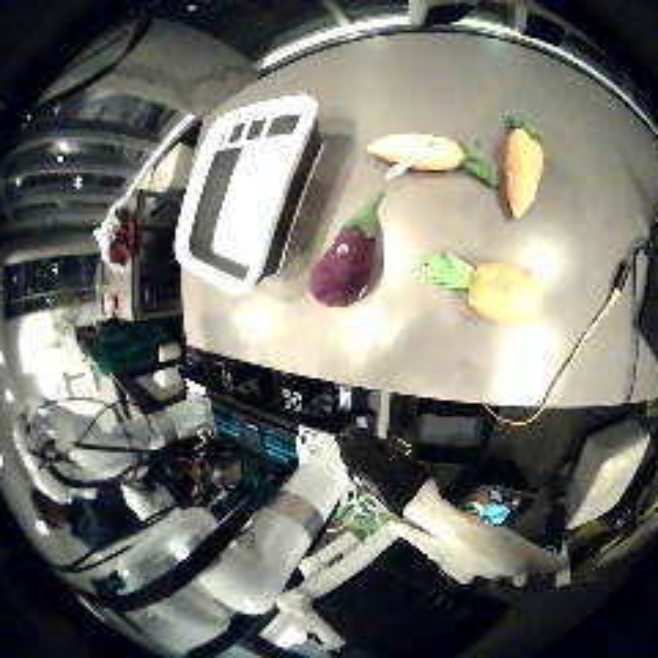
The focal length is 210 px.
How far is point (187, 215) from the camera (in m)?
0.39
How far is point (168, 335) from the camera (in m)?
1.87
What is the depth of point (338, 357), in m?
0.41
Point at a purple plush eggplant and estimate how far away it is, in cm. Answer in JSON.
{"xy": [341, 278], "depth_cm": 29.6}
